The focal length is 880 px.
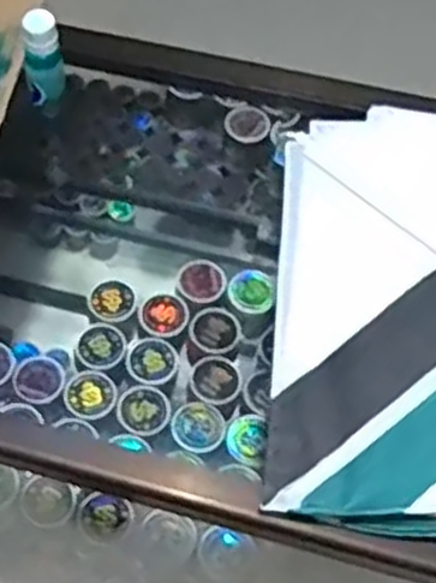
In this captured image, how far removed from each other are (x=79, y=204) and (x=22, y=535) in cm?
54.4

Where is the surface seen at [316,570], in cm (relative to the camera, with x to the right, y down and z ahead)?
(9.2, 26.3, 83.0)

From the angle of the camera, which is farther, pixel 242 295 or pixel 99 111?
pixel 99 111

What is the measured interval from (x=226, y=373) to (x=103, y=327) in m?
0.146

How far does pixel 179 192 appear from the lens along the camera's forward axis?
1482 mm

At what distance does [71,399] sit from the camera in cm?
91.5

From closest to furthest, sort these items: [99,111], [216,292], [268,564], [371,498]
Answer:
[371,498] → [268,564] → [216,292] → [99,111]

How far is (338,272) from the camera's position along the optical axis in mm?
1059

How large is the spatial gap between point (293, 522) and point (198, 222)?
86.0 cm

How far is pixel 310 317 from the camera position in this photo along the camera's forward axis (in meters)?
1.059

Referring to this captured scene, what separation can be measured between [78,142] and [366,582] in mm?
856

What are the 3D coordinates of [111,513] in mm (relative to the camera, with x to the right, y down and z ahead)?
(-106, 221, 855)

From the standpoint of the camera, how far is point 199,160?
1488 millimetres

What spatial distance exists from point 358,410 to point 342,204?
1.447 ft

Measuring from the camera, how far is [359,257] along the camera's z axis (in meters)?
1.051

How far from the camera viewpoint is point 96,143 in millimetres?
1433

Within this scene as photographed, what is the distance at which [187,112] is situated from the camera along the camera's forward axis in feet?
3.920

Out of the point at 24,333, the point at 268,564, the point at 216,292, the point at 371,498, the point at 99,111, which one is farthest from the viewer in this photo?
the point at 99,111

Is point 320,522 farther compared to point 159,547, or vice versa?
point 159,547

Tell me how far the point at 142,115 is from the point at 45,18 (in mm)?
825

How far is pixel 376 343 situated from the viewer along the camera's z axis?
0.689 meters

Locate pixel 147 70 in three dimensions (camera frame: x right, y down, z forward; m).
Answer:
(-0.070, -0.216, 0.866)

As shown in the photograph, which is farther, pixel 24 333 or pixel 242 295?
pixel 24 333
